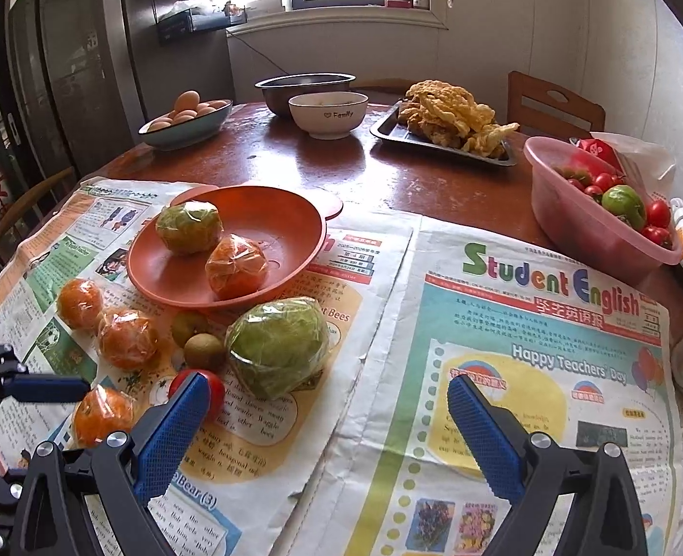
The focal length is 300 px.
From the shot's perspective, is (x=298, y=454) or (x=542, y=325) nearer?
(x=298, y=454)

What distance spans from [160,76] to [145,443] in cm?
108.8

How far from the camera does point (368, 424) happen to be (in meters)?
0.133

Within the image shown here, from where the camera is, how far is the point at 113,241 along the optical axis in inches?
9.77

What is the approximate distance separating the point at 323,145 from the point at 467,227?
24.1 cm

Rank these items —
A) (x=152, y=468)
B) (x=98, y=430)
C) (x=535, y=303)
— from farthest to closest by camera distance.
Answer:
(x=535, y=303)
(x=98, y=430)
(x=152, y=468)

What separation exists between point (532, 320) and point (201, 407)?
204 millimetres

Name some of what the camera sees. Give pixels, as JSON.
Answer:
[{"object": "red tomato", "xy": [215, 393]}]

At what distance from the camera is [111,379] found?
5.62 inches

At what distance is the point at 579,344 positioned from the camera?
0.157 m

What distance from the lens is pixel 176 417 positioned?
77mm

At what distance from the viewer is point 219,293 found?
6.47 inches

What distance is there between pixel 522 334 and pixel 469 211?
0.142 meters

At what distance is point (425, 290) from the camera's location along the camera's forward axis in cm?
19.3

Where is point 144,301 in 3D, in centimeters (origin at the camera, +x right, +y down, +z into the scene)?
(-14.8, 1.6, 18.8)

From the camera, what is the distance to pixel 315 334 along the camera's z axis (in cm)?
13.6

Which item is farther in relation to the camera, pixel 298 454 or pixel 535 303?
pixel 535 303

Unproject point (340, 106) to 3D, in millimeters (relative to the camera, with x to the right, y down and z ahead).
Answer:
(1, -223, 341)
